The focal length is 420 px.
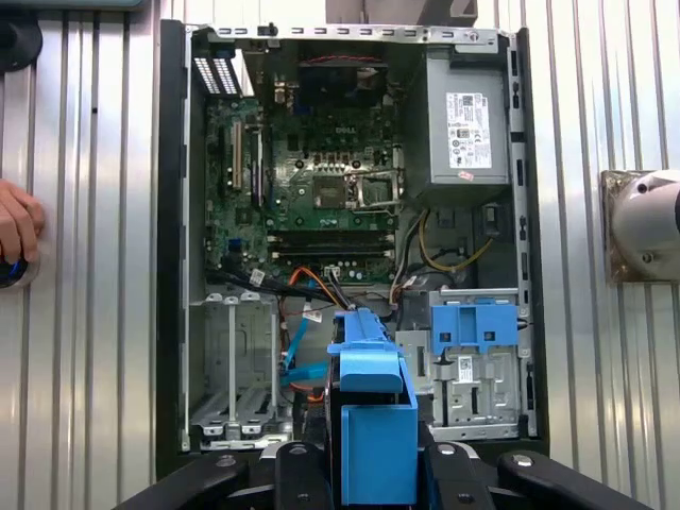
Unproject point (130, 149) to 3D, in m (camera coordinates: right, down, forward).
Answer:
(-0.279, -0.150, 0.560)

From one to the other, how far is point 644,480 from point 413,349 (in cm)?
44.5

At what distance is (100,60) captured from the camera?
567 mm

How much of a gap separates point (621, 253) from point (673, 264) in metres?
0.059

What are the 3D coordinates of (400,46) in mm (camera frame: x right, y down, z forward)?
(62, -214, 417)

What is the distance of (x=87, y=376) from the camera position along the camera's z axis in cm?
53.5

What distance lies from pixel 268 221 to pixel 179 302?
197mm

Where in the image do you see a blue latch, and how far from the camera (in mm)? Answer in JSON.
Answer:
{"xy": [474, 324], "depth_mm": 398}

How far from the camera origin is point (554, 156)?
1.947 feet

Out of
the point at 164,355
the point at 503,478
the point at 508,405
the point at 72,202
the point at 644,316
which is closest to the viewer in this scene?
the point at 503,478

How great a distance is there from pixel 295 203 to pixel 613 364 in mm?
491

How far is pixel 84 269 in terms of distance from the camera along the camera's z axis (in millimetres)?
544

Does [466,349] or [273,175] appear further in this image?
[273,175]

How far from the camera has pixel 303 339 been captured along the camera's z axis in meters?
0.556

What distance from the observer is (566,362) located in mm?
575

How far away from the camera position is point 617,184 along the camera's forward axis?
1.919ft

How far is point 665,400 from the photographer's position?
22.82 inches

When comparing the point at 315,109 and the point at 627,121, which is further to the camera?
the point at 627,121
